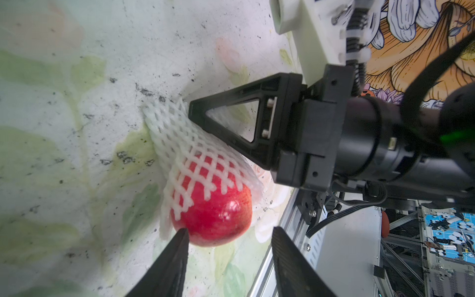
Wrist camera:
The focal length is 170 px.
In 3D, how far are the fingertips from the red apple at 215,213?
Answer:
About 0.016 m.
